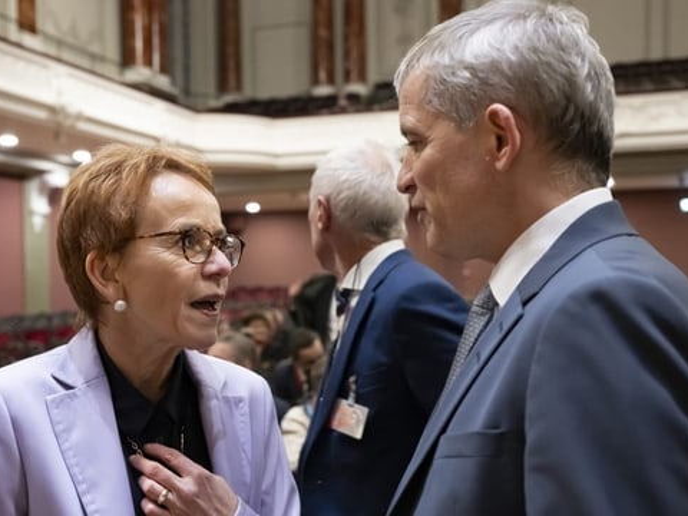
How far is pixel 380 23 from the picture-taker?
16812mm

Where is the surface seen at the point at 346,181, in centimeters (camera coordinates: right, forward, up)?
(1, 199, 19)

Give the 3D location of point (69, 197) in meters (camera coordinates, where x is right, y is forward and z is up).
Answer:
(-0.45, 1.33, 0.10)

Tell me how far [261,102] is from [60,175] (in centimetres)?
444

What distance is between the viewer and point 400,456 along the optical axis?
1.79 meters

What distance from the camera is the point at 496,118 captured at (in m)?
0.95

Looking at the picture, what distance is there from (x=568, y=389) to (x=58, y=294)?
1431cm

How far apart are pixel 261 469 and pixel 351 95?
50.3 ft

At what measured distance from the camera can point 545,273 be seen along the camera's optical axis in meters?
0.91

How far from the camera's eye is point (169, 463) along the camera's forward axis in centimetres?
130

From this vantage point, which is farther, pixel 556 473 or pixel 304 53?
pixel 304 53

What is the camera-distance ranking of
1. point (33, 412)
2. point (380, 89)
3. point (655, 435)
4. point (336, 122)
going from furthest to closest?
point (380, 89) → point (336, 122) → point (33, 412) → point (655, 435)

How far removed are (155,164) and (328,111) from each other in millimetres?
12085

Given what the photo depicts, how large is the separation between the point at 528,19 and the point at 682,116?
37.3 ft

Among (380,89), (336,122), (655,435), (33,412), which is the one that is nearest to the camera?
(655,435)

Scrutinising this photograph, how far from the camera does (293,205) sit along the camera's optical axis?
59.6 feet

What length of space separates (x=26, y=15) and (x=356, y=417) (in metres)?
12.3

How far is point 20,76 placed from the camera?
8800 millimetres

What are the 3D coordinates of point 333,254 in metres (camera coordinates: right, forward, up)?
(-0.03, 2.11, 0.01)

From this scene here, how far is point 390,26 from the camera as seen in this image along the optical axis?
16.8 meters

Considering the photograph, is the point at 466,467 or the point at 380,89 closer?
the point at 466,467

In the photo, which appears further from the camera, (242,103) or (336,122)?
(242,103)

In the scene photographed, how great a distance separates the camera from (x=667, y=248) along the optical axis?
1556cm
